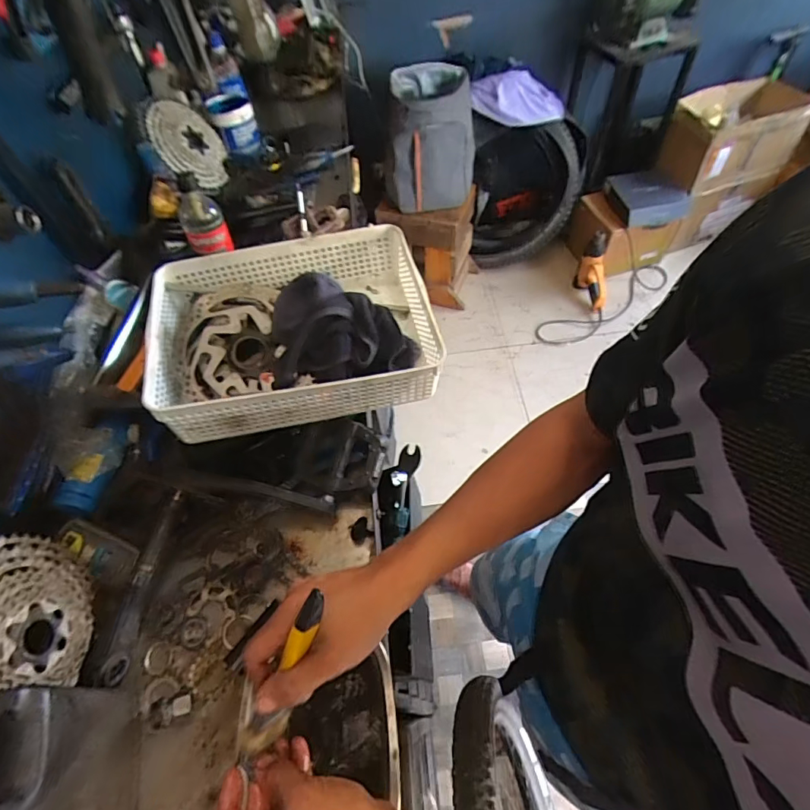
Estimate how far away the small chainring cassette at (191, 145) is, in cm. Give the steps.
Edges: (148, 104), (226, 183)
Real size ≈ 23.3 cm
Size in pixels = √((226 − 148)² + (183 − 104)²) = 111 px
Focal length ≈ 470 px
Depth = focal length × real size / size in pixels = 470 × 23.3 / 111 = 98.7 cm
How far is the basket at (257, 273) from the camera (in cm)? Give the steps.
Edges: (141, 391), (442, 336)
Real size ≈ 38.8 cm
Size in pixels = √((442 − 141)² + (391 − 336)²) = 306 px
Depth = focal length × real size / size in pixels = 470 × 38.8 / 306 = 59.6 cm
